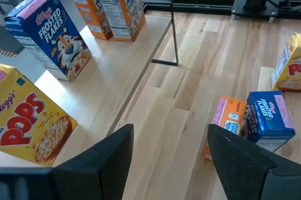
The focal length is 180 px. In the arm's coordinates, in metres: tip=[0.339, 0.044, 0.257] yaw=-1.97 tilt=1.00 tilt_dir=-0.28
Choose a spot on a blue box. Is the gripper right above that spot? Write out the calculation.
Blue box: at (50, 36)
Spot straight below the gripper: (190, 199)
Error right in the image ≈ -0.174 m
Error up in the image ≈ 0.185 m
Image right, in the arm's axes = (cos(yaw), sin(yaw)) = (cos(-1.97), sin(-1.97)) = (-0.389, -0.921)
Image up, in the arm's axes = (-sin(yaw), cos(yaw)) = (0.921, -0.389)
Move = error right × image right + error up × image up = -0.174 × (-0.389, -0.921) + 0.185 × (0.921, -0.389) = (0.238, 0.088) m
New position = tip + move = (0.339, 0.044) + (0.238, 0.088) = (0.577, 0.132) m
Length of the move = √(0.238² + 0.088²) = 0.254 m
Lined up (within 0.02 m)? 0.254 ≥ 0.02, so no
